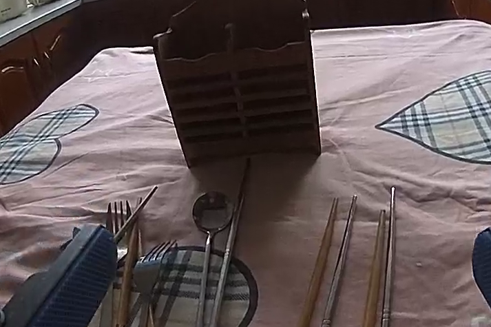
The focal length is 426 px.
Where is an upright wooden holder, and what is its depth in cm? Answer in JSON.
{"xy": [239, 86], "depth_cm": 39.9}
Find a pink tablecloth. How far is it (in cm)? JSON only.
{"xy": [422, 175], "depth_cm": 36.6}
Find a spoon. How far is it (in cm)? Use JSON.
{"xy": [209, 226], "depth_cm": 33.5}
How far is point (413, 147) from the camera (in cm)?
41.2
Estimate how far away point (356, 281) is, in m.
0.269
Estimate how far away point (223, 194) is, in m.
0.355
